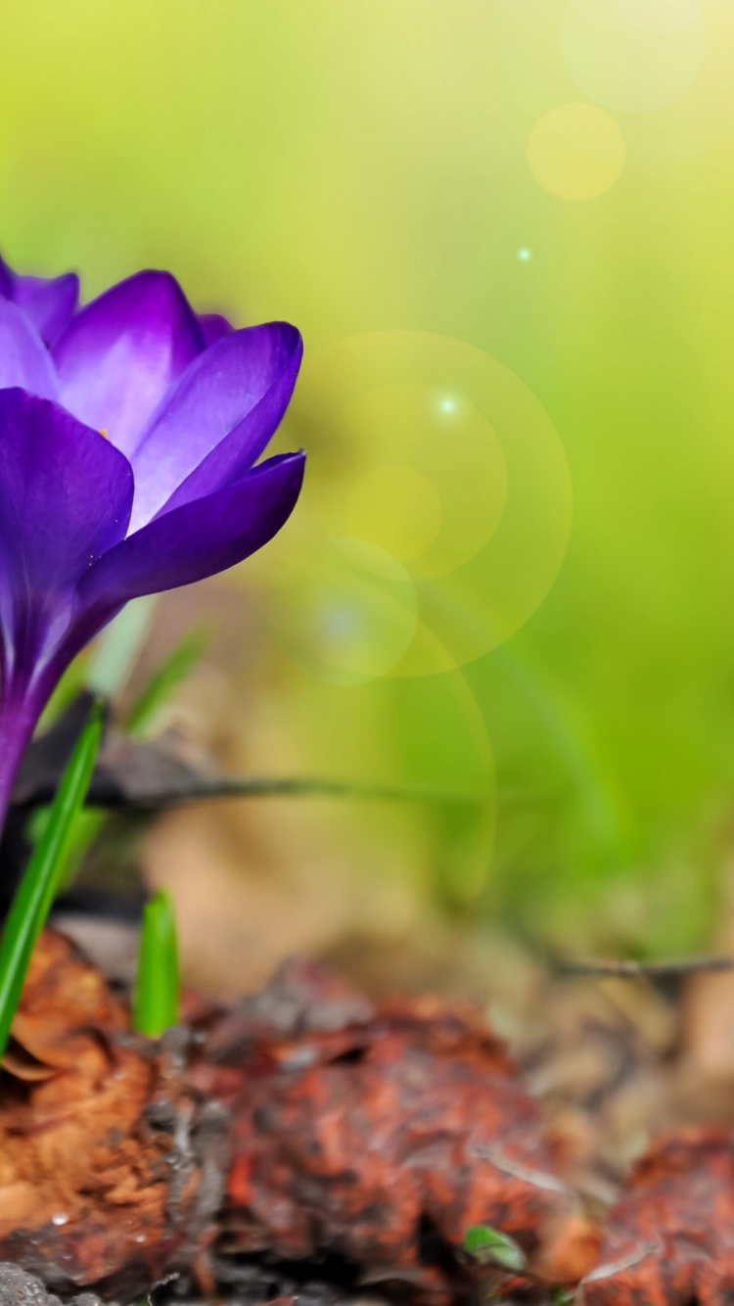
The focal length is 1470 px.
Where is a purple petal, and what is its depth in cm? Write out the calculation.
Position in the image: (196, 536)
Endpoints: (81, 602), (300, 477)
Apparent size = sqrt((300 - 81)**2 + (602 - 477)**2) = 252 px
Real size ~ 3.0 cm
Distance from the camera = focal length * real size / apparent size = 1470 * 3.0 / 252 = 17.5 cm
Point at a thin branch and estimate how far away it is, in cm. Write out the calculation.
Position in the image: (520, 1170)
Endpoints: (475, 1148), (569, 1191)
Apparent size = sqrt((569 - 475)**2 + (1191 - 1148)**2) = 103 px
Real size ~ 1.5 cm
Distance from the camera = focal length * real size / apparent size = 1470 * 1.5 / 103 = 21.4 cm
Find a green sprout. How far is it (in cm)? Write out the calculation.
Position in the image: (157, 969)
Endpoints: (155, 1037), (160, 892)
Apparent size = sqrt((160 - 155)**2 + (1037 - 892)**2) = 145 px
Real size ~ 2.1 cm
Distance from the camera = focal length * real size / apparent size = 1470 * 2.1 / 145 = 21.3 cm
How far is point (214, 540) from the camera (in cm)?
17.4
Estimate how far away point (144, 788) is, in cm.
25.6
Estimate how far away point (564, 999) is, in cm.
31.4
